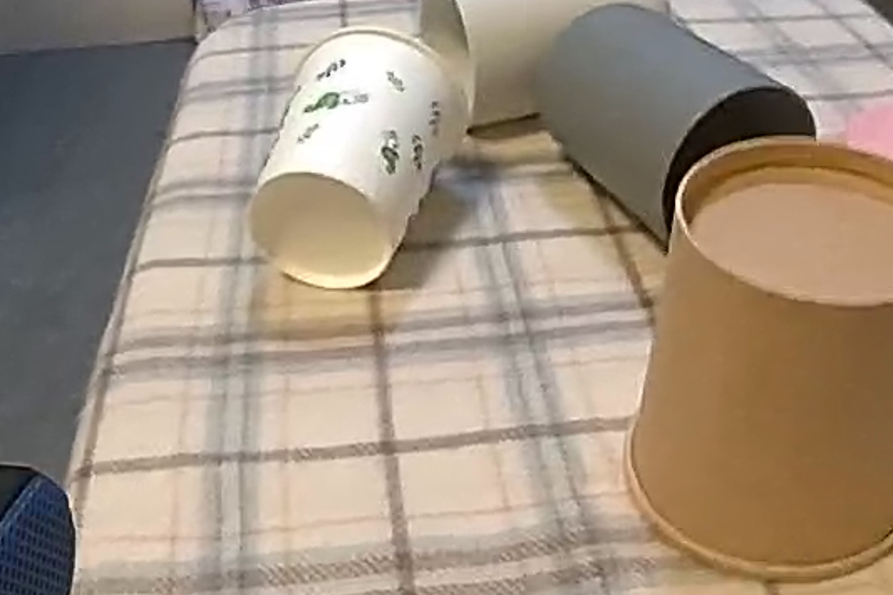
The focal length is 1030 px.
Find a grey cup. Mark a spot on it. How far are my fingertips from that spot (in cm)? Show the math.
Where the fingertips would meet: at (486, 455), depth ~ 13.1 cm
Grey cup: at (662, 113), depth ~ 35.2 cm
Forward = object depth - fingertip depth = 35.2 - 13.1 = 22.1 cm
Right of the fingertips ~ 6.0 cm
Down from the fingertips ~ -6.0 cm
Distance = sqrt(forward**2 + right**2 + down**2) = sqrt(22.1**2 + 6.0**2 + (-6.0)**2) = 23.7 cm
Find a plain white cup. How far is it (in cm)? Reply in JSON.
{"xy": [543, 31], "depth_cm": 43.1}
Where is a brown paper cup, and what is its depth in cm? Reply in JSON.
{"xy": [793, 362], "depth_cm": 22.2}
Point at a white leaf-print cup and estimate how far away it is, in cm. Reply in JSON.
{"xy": [349, 153], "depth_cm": 34.7}
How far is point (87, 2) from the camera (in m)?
1.923
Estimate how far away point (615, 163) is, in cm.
37.4
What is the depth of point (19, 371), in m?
1.111
